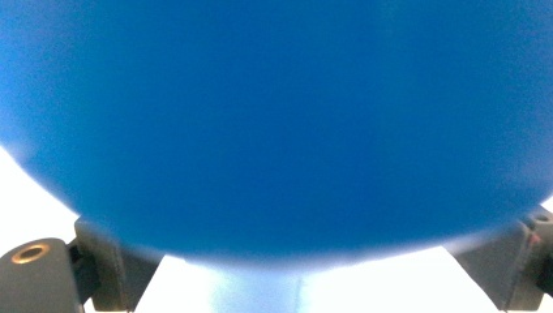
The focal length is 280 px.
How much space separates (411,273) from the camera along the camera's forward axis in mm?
149

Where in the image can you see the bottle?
[274, 118]

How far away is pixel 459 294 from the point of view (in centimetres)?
14.2

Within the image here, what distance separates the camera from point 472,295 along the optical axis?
14.2 cm

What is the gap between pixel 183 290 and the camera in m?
0.139

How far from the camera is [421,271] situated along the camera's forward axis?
0.491 feet

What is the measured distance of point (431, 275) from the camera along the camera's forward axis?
14.9 cm

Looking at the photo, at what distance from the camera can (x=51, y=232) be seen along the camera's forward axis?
0.166m

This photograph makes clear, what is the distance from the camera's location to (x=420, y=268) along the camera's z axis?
15.0cm
